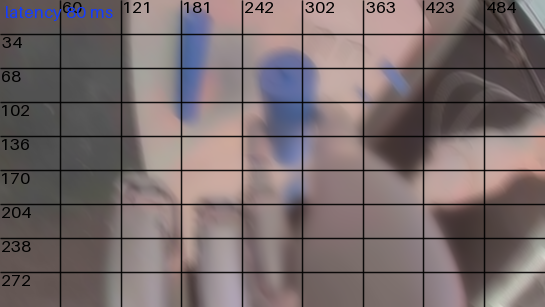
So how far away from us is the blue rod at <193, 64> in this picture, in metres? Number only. 0.084
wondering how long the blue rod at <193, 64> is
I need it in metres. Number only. 0.050
